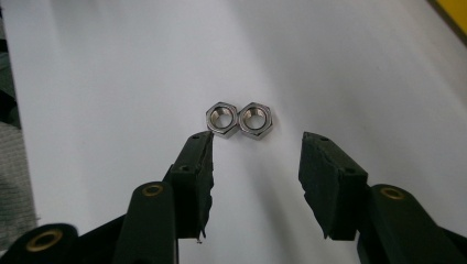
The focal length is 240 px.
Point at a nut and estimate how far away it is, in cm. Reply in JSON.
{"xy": [254, 109], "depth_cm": 16.0}
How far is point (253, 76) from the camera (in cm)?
17.5
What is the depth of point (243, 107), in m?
0.17
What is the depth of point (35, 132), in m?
0.19
